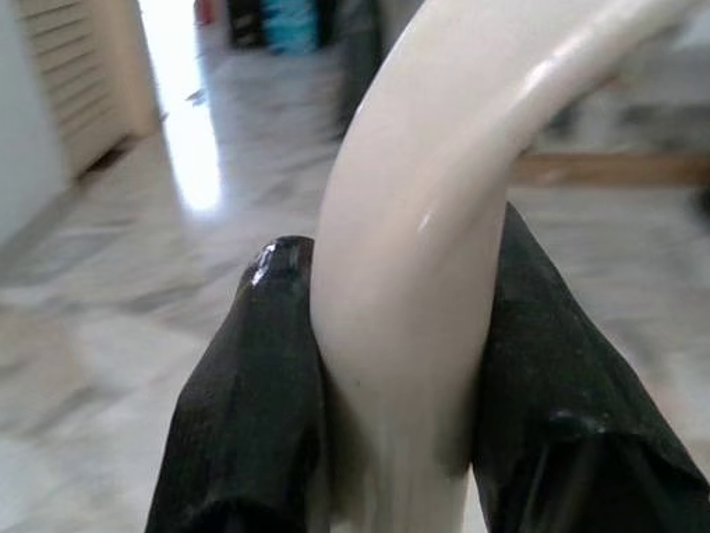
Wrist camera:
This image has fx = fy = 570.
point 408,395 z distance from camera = 62 mm
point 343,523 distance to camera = 76 mm
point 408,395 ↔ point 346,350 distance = 9 mm
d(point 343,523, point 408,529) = 9 mm
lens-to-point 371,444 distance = 66 mm
